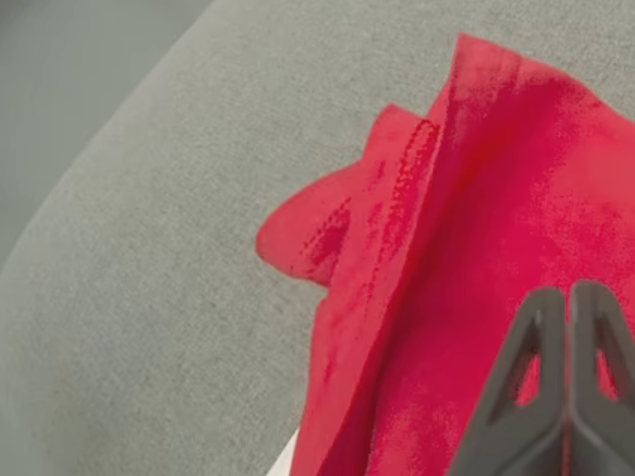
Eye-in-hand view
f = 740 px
### Answer this for the image: pixel (490, 237) closer to the camera than pixel (607, 87)? Write 1 for yes and 0 for no.
1

### Answer this for the image: pixel (53, 117) closer to the camera than pixel (216, 169)? Write 1 for yes and 0 for no.
0

### Answer this for the image: pixel (211, 373) closer to the camera than pixel (433, 394)? Write 1 for yes and 0 for no.
0

### What's the straight distance from pixel (216, 169) over to pixel (211, 373)? Answer in a sentence.
It's about 11 centimetres.

